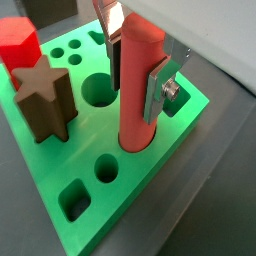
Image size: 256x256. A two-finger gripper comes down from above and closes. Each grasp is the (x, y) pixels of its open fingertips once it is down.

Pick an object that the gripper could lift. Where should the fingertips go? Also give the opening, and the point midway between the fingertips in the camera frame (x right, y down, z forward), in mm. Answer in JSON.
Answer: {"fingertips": [[14, 124], [81, 91]], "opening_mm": 76, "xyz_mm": [-84, -19, 176]}

